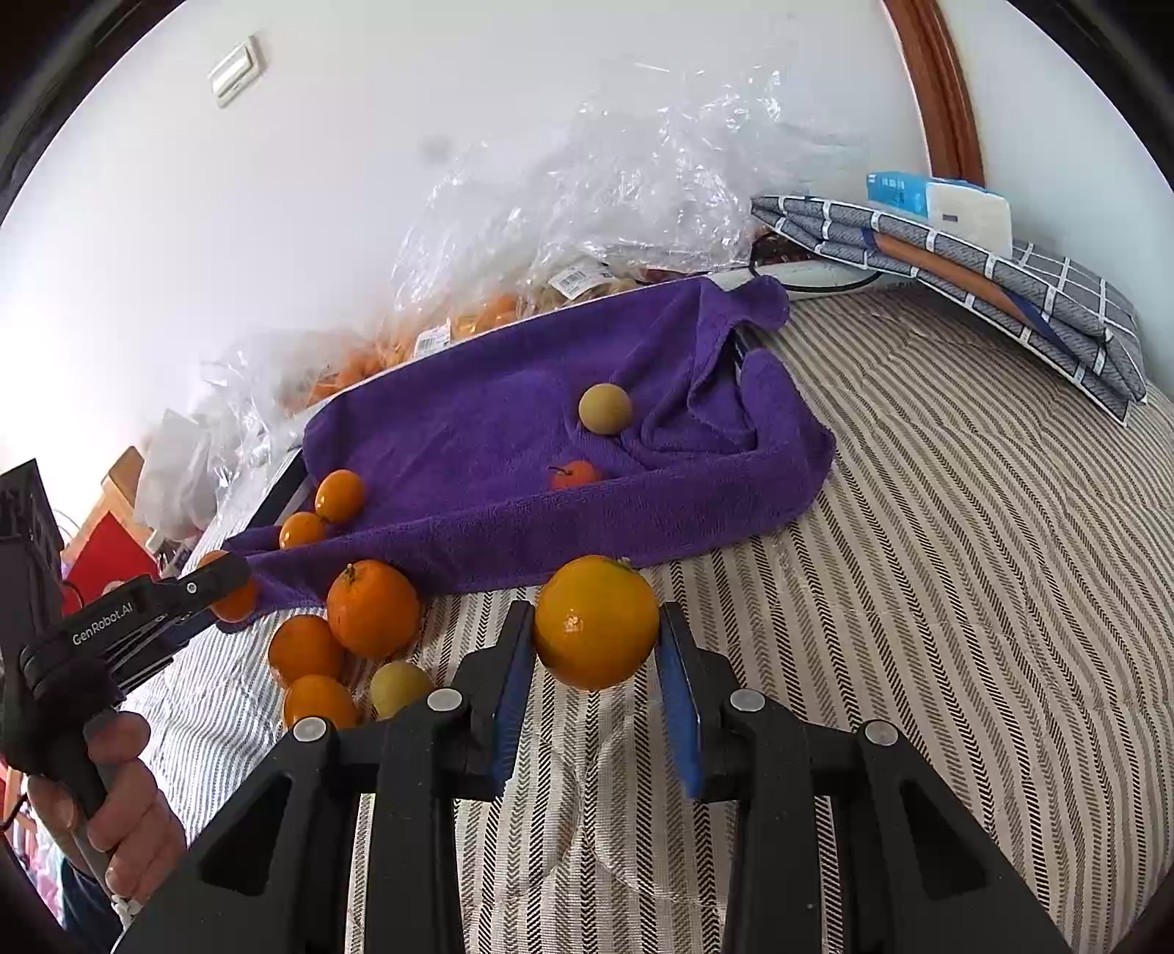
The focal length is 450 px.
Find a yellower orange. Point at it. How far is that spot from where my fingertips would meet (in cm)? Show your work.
Where the fingertips would meet: pixel (599, 623), depth ≈ 12.9 cm
Yellower orange: pixel (596, 622), depth ≈ 10.5 cm
Forward = object depth − fingertip depth = 10.5 − 12.9 = -2.4 cm
Right of the fingertips ≈ -0.1 cm
Down from the fingertips ≈ -0.7 cm
Distance = √(forward² + right² + down²) = √((-2.4)² + (-0.1)² + (-0.7)²) = 2.5 cm
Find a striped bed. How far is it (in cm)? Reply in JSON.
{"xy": [954, 551], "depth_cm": 12.5}
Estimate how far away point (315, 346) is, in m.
0.422
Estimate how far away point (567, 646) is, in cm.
10.5
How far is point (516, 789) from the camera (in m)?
0.120
